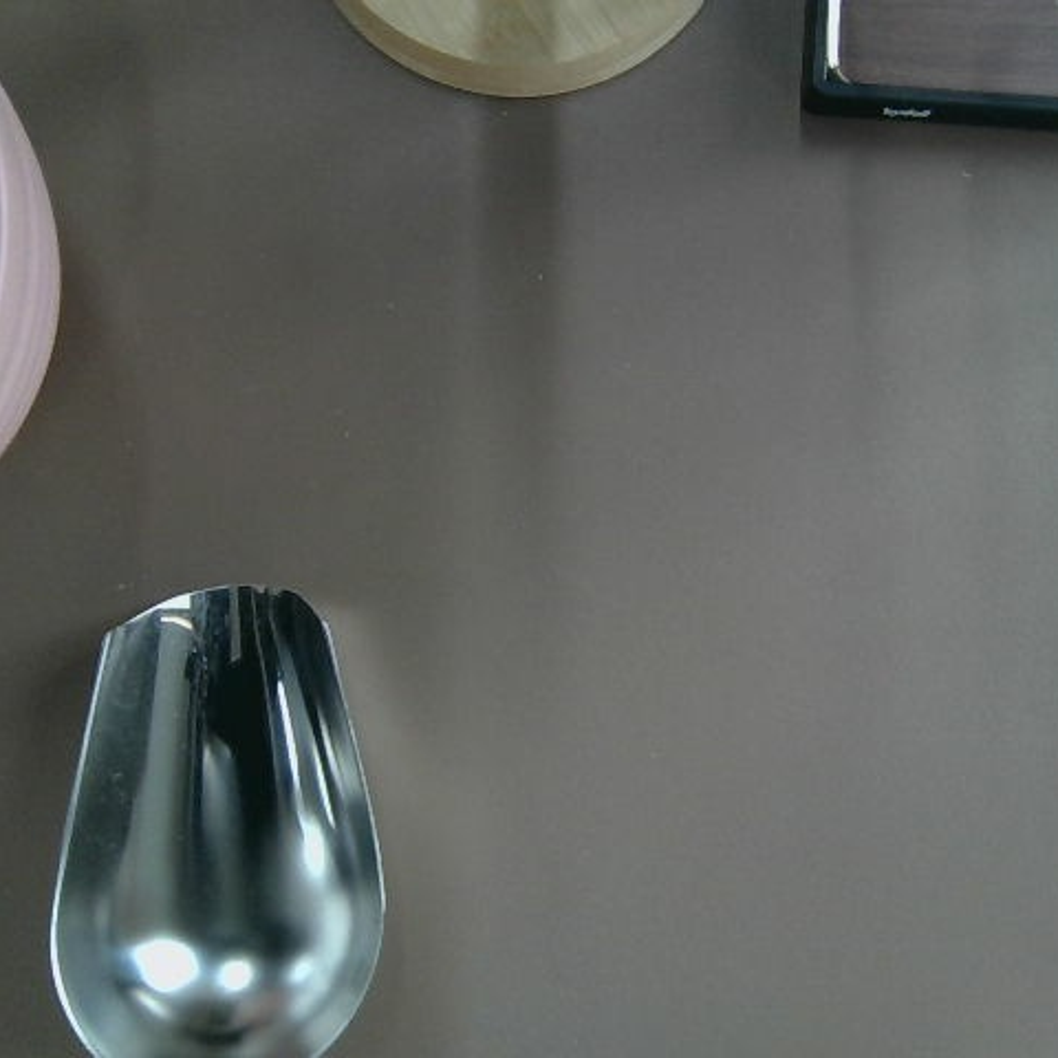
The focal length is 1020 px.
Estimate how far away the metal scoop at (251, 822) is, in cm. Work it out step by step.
Physical span ≈ 9.0 cm
Opposite edges: (65, 822), (373, 822)
Span in the image = 373 - 65 = 308 px
Depth = focal length · physical span / span in the image = 1020 · 9.0 / 308 = 29.8 cm
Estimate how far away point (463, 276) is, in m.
0.340
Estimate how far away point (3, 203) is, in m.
0.239
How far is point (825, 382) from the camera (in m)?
0.343
